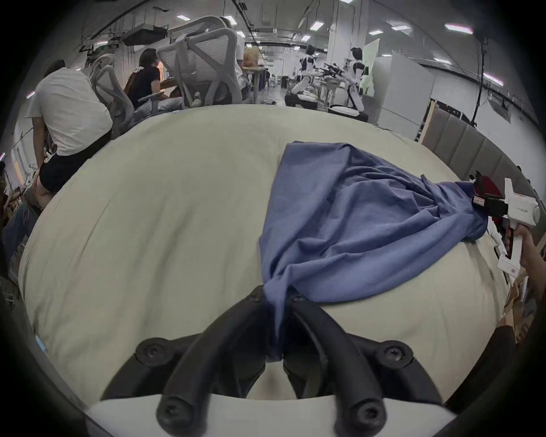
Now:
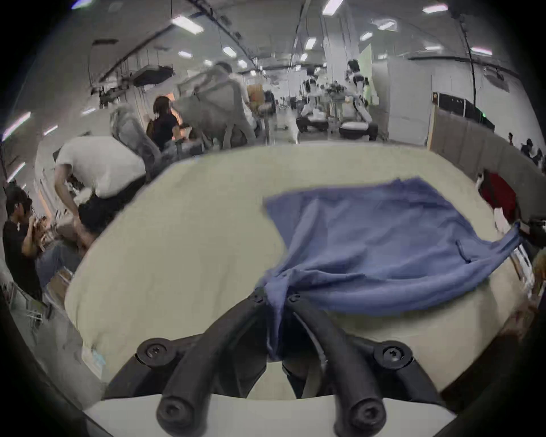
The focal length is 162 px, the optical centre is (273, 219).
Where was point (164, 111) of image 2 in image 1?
[149, 63]
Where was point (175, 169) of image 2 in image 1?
[146, 122]
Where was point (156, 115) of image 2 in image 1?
[139, 68]
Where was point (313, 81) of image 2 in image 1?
[311, 60]
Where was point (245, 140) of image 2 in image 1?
[230, 98]
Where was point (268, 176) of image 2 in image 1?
[253, 127]
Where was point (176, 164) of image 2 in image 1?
[149, 118]
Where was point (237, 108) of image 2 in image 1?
[228, 63]
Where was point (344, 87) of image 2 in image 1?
[342, 71]
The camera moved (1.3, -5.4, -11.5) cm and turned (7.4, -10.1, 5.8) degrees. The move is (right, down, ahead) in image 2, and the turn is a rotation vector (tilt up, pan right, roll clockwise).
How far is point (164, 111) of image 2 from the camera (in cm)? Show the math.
In image 1: (149, 63)
Lens distortion: too large to triangulate
Depth ≈ 110.6 cm
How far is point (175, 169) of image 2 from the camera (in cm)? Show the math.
In image 1: (146, 122)
Lens distortion: too large to triangulate
Depth ≈ 91.8 cm
